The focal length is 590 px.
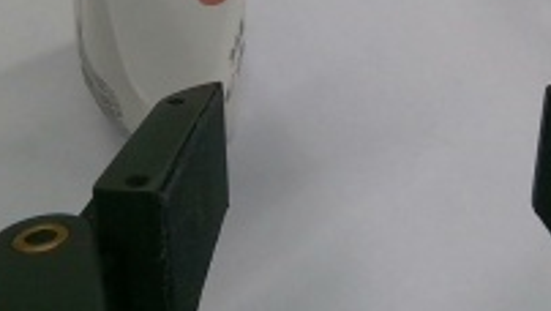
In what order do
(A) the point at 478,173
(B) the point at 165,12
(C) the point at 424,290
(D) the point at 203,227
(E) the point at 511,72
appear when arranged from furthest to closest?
(E) the point at 511,72, (A) the point at 478,173, (C) the point at 424,290, (B) the point at 165,12, (D) the point at 203,227

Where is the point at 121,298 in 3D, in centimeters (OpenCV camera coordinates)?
(-1.9, 1.8, 7.7)

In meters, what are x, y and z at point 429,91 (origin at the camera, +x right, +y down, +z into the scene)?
(0.057, -0.024, 0.213)

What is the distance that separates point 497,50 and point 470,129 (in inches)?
1.67

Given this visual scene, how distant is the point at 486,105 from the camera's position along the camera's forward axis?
8.47 inches

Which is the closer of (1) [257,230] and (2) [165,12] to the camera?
(2) [165,12]

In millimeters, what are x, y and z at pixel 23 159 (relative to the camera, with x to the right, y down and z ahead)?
(-72, 1, 177)

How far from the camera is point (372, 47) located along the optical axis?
21.8cm

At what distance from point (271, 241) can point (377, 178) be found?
42 millimetres

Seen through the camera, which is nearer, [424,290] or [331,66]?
[424,290]

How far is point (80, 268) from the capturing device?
66 millimetres

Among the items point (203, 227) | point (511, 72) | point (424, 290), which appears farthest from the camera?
point (511, 72)

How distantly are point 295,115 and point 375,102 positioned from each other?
0.098 feet

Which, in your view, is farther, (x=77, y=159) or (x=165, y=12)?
(x=77, y=159)

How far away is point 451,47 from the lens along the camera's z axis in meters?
0.225

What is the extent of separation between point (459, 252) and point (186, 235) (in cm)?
12.7

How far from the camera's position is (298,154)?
7.57 inches

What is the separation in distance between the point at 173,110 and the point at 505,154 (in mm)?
149

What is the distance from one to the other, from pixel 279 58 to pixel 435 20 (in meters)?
0.069

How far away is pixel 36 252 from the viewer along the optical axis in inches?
2.74

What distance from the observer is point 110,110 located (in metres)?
0.164

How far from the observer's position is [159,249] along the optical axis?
0.074 meters

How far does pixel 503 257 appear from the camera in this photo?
0.188 m
